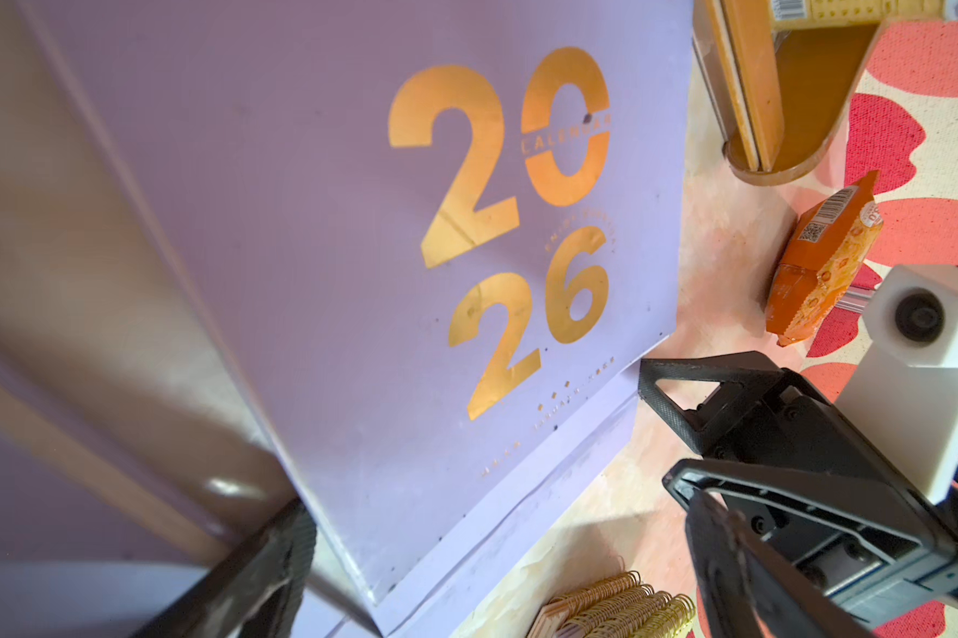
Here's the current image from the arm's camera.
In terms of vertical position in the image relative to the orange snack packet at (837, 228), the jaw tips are further down.
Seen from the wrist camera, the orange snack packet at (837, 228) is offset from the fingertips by 26.9 centimetres to the right.
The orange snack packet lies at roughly 28.6 centimetres from the camera.
